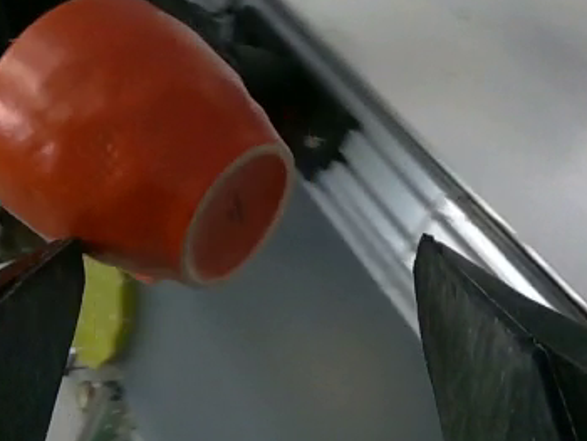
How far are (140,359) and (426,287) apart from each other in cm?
73.3

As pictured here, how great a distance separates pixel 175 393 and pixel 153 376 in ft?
0.180

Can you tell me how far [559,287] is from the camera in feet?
1.288

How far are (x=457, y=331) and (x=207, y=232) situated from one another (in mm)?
54

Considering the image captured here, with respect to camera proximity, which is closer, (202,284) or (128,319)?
(202,284)

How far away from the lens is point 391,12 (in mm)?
495

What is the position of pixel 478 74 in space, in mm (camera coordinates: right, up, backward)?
(122, 97, -433)

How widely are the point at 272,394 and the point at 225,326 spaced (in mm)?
95

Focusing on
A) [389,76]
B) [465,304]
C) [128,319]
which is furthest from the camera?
[128,319]

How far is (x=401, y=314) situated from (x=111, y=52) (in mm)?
382

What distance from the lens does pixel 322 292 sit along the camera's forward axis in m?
0.551

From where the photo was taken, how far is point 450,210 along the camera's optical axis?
0.450m

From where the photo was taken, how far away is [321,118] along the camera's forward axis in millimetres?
542

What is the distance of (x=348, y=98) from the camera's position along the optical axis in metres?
0.522

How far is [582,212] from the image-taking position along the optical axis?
0.379 metres

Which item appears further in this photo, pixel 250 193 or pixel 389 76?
pixel 389 76

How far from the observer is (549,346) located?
0.287 ft

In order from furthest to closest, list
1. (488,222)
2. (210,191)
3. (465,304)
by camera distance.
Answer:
(488,222), (210,191), (465,304)

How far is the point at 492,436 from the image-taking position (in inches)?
3.86

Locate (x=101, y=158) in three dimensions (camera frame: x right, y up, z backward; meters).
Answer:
(-0.038, 0.012, -0.129)

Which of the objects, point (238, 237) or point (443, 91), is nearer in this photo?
point (238, 237)

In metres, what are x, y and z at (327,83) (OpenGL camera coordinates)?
(0.028, 0.113, -0.535)

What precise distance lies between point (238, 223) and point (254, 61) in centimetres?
41.2
